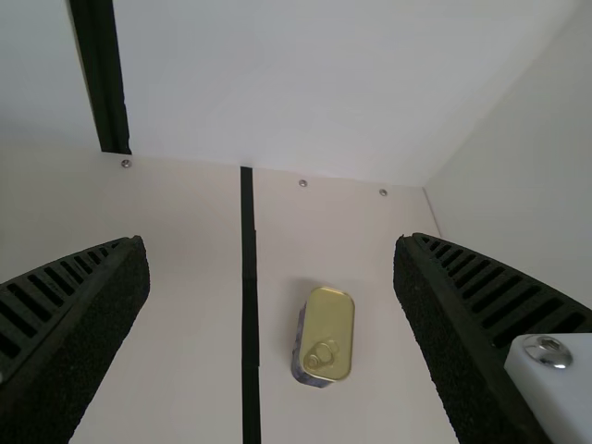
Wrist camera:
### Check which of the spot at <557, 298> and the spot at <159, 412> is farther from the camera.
The spot at <159, 412>

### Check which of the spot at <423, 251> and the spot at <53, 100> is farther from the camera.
The spot at <53, 100>

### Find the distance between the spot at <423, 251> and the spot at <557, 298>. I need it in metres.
0.034 metres

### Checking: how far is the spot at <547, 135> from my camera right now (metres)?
0.423 metres

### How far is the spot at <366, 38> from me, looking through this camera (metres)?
0.405 metres

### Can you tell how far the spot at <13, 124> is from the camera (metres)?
0.456 metres

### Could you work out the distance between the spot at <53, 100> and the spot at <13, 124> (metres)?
0.073 metres

